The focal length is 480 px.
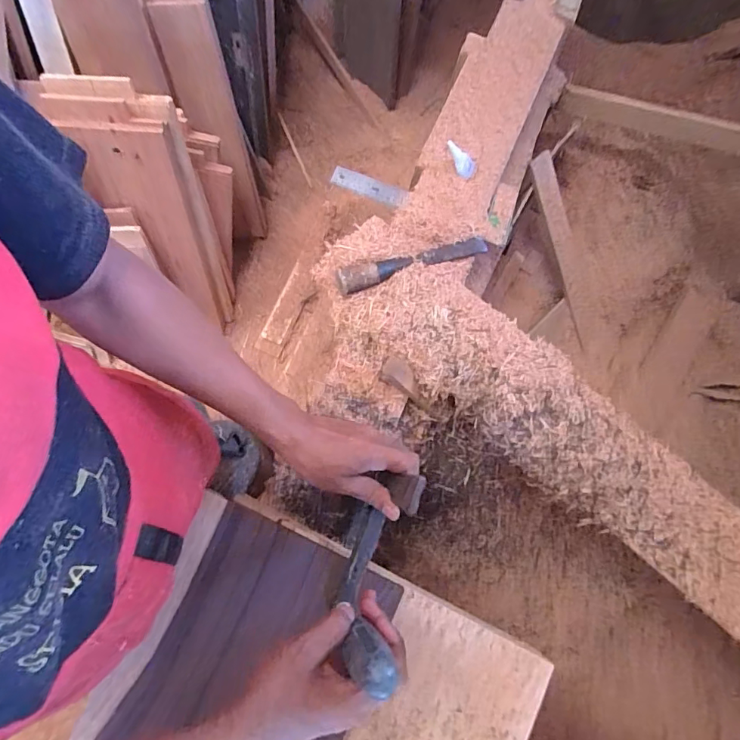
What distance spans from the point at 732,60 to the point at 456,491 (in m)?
2.128

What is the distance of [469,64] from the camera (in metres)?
0.953

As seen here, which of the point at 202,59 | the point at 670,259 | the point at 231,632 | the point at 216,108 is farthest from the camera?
the point at 670,259

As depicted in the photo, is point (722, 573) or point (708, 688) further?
point (708, 688)

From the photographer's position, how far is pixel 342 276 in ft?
2.407

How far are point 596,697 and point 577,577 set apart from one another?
1.224 feet

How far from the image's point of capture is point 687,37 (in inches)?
73.09

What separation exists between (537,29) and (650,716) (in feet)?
5.536

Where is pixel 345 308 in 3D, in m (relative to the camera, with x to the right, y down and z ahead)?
(-0.040, -0.099, 0.764)

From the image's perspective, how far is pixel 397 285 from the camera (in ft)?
2.507

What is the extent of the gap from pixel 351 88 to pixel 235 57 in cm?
45.3

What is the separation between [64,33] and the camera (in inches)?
39.34

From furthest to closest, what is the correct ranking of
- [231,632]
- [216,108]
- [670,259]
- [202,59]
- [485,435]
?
[670,259] > [216,108] > [202,59] > [485,435] > [231,632]

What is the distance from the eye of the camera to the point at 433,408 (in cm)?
81.7

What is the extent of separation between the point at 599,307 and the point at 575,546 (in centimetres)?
63.3

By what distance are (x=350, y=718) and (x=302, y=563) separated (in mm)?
213

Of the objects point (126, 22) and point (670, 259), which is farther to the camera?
point (670, 259)

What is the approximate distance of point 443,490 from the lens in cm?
79.7

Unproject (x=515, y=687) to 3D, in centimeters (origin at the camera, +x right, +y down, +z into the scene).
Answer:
(16.4, 35.6, 57.0)

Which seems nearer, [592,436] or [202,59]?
[592,436]

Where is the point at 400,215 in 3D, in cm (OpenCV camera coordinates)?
(5.2, -26.2, 79.9)

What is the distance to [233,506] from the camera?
0.585 m

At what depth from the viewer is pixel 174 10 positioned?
3.162ft
